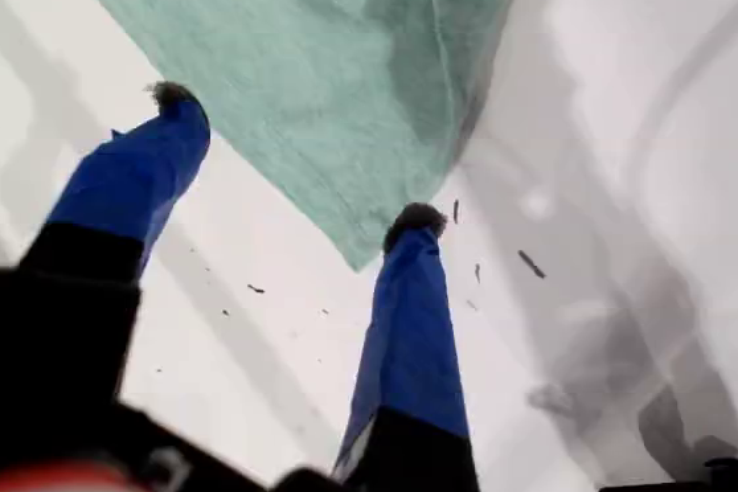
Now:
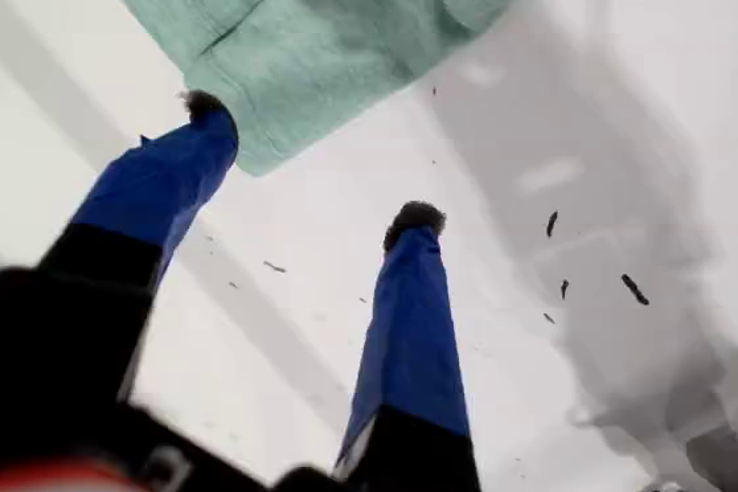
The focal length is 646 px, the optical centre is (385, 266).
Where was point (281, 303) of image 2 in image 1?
[262, 324]
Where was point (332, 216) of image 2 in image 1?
[298, 230]
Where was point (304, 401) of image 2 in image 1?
[285, 433]
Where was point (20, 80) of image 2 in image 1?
[75, 145]
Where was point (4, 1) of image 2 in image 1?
[69, 84]
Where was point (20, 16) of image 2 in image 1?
[79, 94]
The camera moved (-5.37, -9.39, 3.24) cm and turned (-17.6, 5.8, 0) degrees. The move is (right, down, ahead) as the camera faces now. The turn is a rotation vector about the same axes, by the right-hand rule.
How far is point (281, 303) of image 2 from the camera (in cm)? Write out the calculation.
Match in image 1: (262, 324)
Lens distortion: small
Corrected for the turn = (262, 324) rotated by (17.6, -5.8, 0) degrees = (189, 122)
Parallax in y = 122 - 303 = -181 px
Pixels from centre = 122 - 266 = -144 px
Depth = (focal length * move down - pixels from centre * move ahead) / parallax = (646 * (-9.39) - (-144) * 3.24) / (-181) = (-6065.94 - (-466.56)) / (-181) = -5599.38 / (-181) = 30.9 cm
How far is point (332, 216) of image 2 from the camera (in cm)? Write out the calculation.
Match in image 1: (298, 230)
Lens distortion: small
Corrected for the turn = (298, 230) rotated by (17.6, -5.8, 0) degrees = (221, 18)
Parallax in y = 18 - 216 = -198 px
Pixels from centre = 18 - 266 = -248 px
Depth = (focal length * move down - pixels from centre * move ahead) / parallax = (646 * (-9.39) - (-248) * 3.24) / (-198) = (-6065.94 - (-803.52)) / (-198) = -5262.42 / (-198) = 26.6 cm
